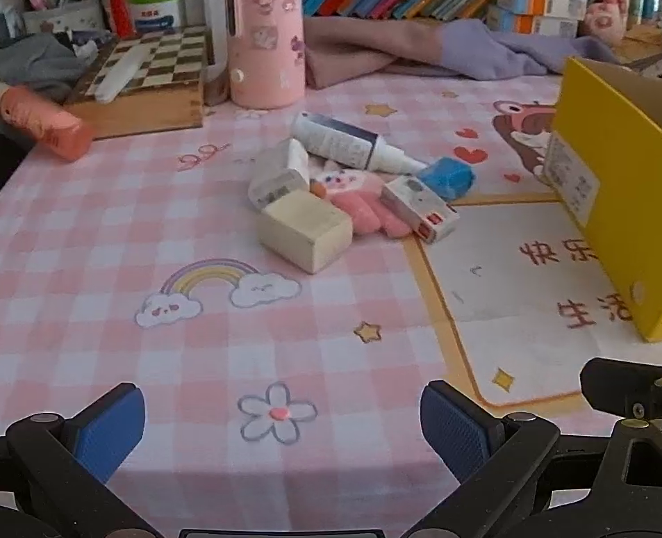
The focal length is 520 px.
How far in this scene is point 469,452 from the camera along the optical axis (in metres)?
0.111

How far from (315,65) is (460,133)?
0.198m

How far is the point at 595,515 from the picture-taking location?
0.206ft

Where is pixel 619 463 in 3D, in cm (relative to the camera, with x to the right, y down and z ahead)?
(5.1, 3.3, 7.5)

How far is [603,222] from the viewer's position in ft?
1.160

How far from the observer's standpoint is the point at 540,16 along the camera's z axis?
689 mm

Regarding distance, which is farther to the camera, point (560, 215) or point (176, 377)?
point (560, 215)

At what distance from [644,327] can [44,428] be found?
13.41 inches

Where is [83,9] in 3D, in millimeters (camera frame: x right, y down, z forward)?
(-401, -432, 711)

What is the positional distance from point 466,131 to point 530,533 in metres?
0.510

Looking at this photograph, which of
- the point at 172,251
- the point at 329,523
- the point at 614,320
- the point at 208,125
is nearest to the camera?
the point at 329,523

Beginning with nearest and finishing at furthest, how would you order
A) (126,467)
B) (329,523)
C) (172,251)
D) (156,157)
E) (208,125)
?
(126,467) → (329,523) → (172,251) → (156,157) → (208,125)

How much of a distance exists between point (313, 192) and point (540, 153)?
0.258 m

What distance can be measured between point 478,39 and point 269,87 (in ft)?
1.005

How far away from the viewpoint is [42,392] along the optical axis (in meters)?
0.259

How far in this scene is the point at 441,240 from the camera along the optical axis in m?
0.375

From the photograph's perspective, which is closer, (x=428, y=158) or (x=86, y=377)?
(x=86, y=377)

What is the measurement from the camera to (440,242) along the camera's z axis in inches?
14.70

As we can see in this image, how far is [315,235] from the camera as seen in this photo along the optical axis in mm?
329

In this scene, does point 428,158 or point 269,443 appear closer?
point 269,443

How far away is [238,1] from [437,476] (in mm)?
463

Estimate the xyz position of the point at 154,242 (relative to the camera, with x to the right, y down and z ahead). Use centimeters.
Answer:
(-12.9, -2.0, 36.6)

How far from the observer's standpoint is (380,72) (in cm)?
64.7
